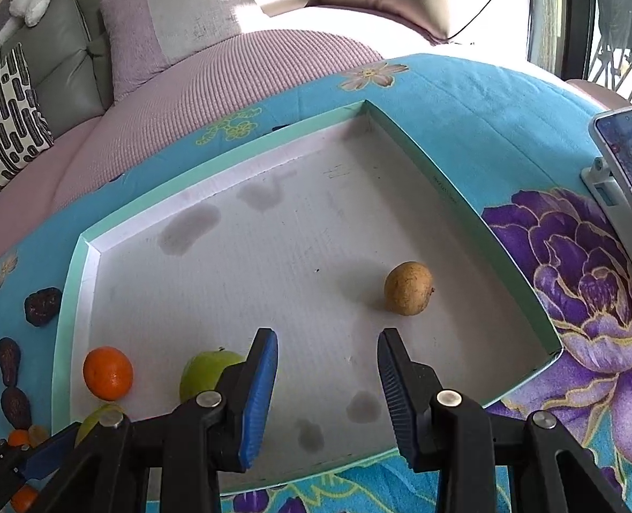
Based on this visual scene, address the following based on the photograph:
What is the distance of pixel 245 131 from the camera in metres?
0.323

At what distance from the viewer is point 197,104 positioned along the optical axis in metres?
0.417

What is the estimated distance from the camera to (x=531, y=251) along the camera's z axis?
0.531 ft

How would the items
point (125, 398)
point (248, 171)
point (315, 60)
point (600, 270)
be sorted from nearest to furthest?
1. point (600, 270)
2. point (125, 398)
3. point (248, 171)
4. point (315, 60)

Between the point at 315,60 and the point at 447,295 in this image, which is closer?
the point at 447,295

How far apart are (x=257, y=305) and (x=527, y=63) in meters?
0.401

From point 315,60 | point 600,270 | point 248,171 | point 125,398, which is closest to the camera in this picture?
point 600,270

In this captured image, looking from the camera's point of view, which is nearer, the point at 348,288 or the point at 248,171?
the point at 348,288

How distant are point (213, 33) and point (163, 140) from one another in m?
0.372

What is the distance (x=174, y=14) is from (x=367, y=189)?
692 millimetres

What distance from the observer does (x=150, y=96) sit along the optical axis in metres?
0.509

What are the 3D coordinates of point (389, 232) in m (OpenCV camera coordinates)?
(0.046, -0.015, 0.200)

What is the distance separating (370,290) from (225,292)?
0.093 meters

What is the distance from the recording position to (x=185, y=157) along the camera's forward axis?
329 millimetres

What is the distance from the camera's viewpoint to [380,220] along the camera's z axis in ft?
0.677

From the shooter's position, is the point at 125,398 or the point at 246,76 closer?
the point at 125,398

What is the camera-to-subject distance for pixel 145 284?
232 mm

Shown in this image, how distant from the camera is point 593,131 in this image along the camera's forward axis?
0.136 metres

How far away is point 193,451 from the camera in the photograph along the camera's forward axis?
59 millimetres

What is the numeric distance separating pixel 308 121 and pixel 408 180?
0.310 feet

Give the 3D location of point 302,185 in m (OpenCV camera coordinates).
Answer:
(-0.010, -0.054, 0.246)

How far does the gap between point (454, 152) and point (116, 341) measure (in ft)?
0.956

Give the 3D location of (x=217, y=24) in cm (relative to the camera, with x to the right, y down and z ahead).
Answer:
(-22.0, -50.7, 56.6)
